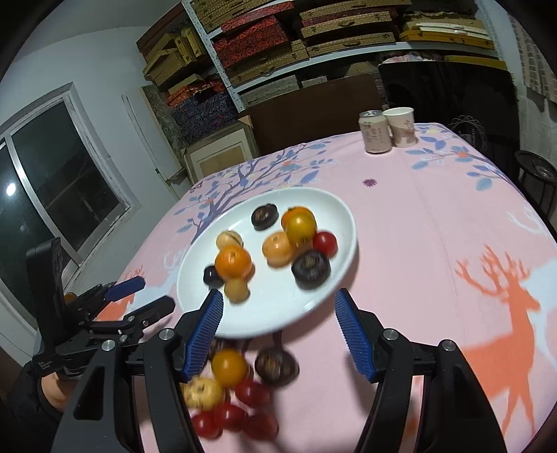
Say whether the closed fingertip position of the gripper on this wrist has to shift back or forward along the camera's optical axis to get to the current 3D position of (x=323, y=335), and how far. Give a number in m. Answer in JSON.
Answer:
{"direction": "forward", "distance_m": 0.062}

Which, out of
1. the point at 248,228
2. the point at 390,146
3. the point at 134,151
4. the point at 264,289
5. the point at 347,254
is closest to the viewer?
the point at 347,254

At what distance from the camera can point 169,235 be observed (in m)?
0.49

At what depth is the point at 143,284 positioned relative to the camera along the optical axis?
0.23 meters

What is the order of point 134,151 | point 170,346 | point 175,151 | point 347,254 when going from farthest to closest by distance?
point 175,151
point 134,151
point 347,254
point 170,346

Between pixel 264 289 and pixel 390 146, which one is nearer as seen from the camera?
pixel 264 289

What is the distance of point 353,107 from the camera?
3.405 ft

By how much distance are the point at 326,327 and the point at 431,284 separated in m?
0.12

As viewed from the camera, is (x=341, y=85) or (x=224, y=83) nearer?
(x=341, y=85)

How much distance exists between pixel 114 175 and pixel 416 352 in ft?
5.46

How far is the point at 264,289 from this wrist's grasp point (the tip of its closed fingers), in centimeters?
13.0

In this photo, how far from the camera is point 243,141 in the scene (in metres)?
1.32

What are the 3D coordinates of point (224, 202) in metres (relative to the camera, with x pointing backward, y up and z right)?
(-0.503, 0.085, -0.134)

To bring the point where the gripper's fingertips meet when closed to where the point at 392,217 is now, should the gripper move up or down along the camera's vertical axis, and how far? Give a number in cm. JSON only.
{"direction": "up", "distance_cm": 6.4}

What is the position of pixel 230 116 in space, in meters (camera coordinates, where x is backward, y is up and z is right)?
(-1.357, 0.885, -0.357)

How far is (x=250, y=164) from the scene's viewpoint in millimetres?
645

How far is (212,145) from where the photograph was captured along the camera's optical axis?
1400 millimetres

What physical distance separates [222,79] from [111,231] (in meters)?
1.25

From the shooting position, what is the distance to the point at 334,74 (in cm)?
100.7

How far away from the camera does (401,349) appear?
65 millimetres

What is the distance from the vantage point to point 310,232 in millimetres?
238

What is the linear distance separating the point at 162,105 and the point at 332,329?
193.8 cm

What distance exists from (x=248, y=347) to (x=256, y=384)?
58mm

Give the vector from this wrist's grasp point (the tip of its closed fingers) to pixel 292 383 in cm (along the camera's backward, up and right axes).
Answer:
(-3.4, -9.7, 1.0)

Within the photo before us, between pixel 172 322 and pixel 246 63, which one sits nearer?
pixel 172 322

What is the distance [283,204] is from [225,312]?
19.9cm

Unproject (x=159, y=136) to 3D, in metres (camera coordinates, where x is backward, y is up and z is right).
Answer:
(-1.358, 0.800, -0.951)
